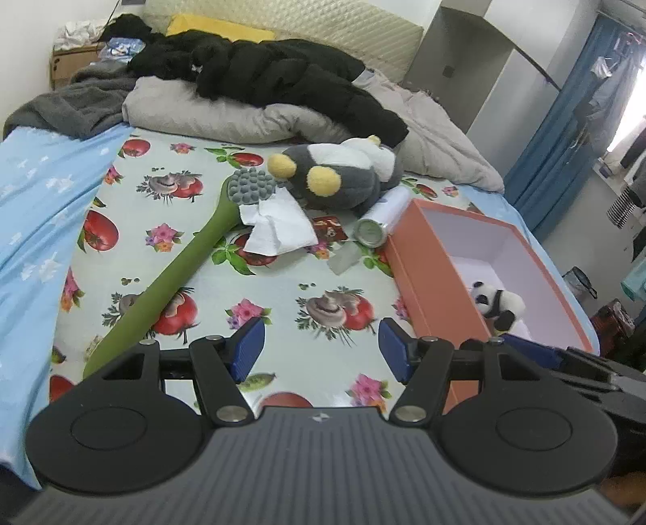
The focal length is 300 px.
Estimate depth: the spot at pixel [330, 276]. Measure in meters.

0.472

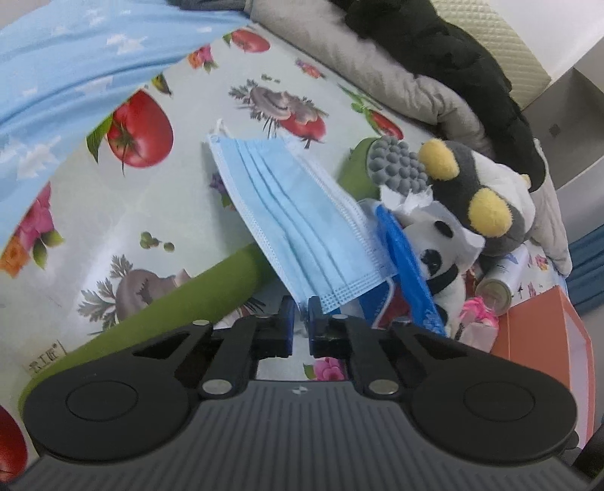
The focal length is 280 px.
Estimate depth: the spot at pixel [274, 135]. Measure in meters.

0.284

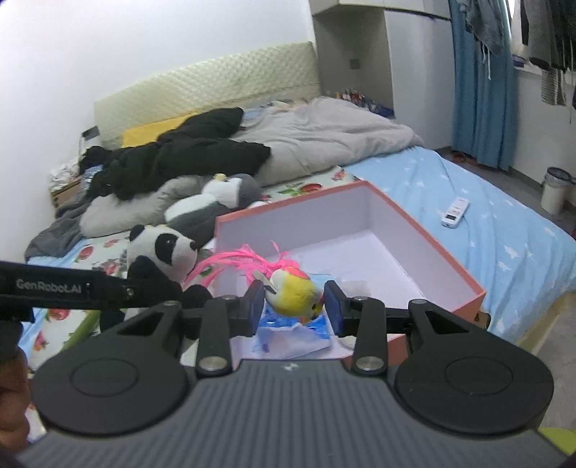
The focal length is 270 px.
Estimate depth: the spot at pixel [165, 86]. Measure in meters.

1.670

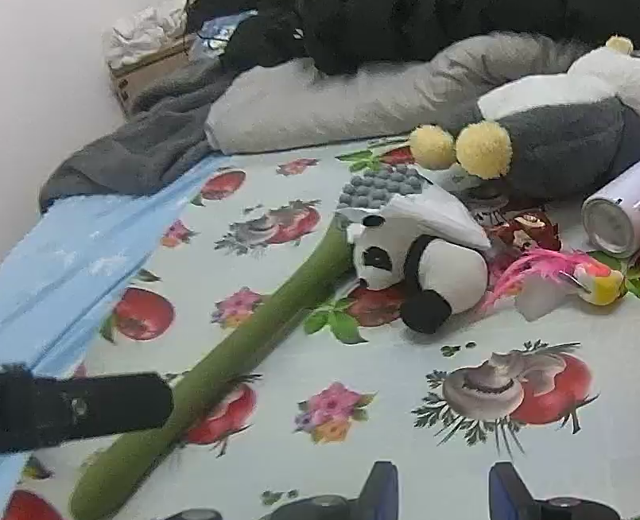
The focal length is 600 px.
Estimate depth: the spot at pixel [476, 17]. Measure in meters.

0.710

